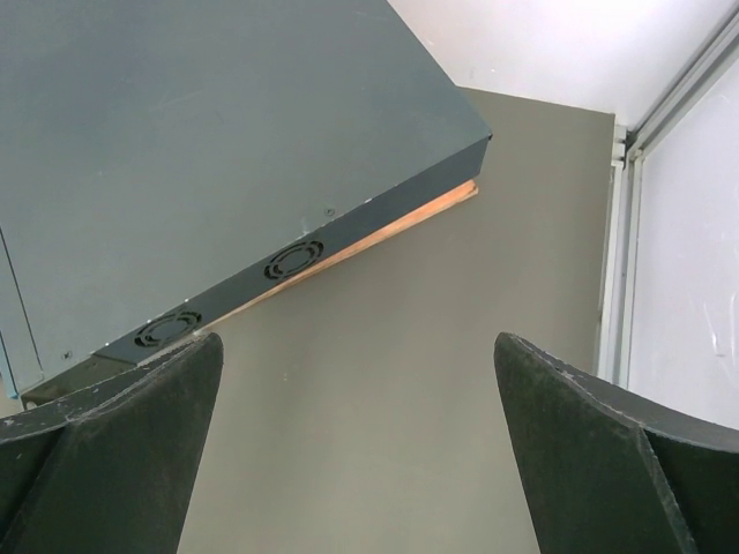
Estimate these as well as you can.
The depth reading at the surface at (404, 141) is 25.0 centimetres.
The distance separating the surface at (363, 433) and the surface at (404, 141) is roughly 35.6 centimetres.
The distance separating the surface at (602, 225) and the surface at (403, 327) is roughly 29.0 centimetres.
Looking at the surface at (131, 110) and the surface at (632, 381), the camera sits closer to the surface at (131, 110).
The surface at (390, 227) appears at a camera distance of 57.7 centimetres.
